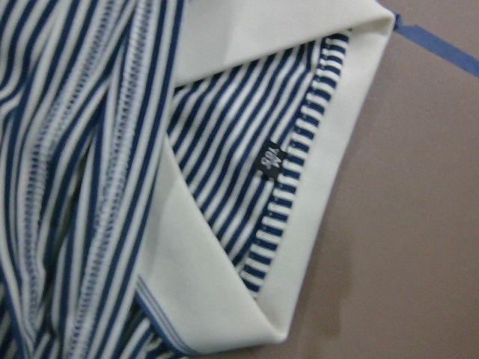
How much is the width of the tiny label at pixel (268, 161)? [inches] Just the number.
0.5
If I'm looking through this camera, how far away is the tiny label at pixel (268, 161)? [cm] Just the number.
15.7
